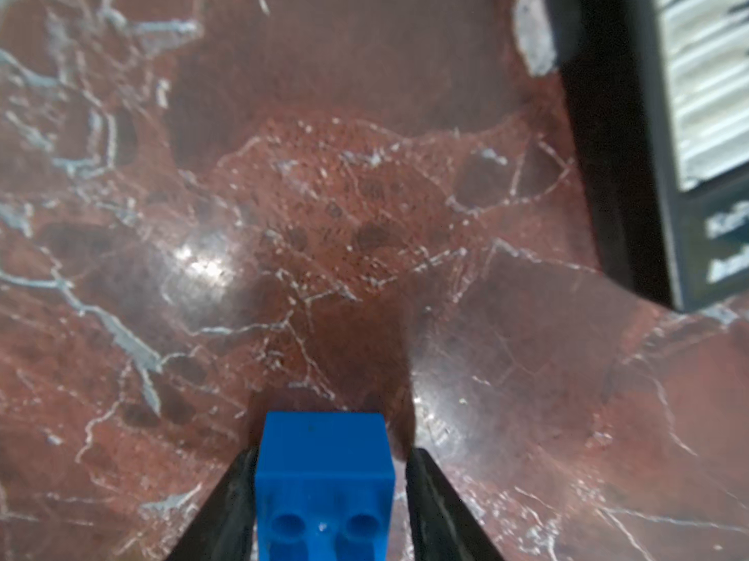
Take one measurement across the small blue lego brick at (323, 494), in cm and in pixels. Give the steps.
True span: about 3.2 cm
Opposite edges: (255, 494), (393, 494)
Span in the image = 393 - 255 = 138 px
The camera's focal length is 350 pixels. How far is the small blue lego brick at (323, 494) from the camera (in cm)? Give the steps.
Distance = focal length * true span / span in the image = 350 * 3.2 / 138 = 8.1 cm
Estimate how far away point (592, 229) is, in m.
0.079
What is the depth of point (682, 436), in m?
0.100
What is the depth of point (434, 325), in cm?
8.7
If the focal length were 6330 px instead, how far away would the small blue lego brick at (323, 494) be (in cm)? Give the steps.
Distance = focal length * true span / span in the image = 6330 * 3.2 / 138 = 146.8 cm
